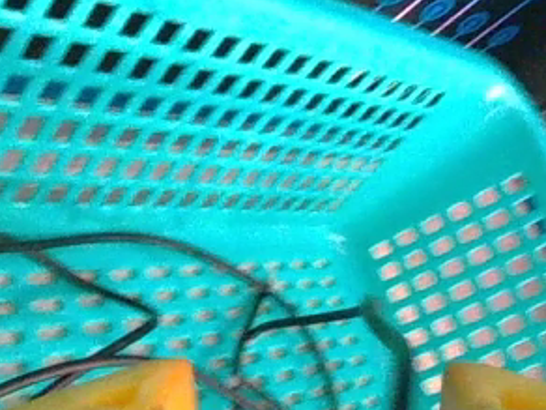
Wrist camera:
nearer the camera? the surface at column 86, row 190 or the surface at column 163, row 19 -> The surface at column 163, row 19.
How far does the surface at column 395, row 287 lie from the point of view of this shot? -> Approx. 0.33m.
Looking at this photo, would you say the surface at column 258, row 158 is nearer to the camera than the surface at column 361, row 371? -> Yes.
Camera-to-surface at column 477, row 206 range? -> Approx. 0.32m.
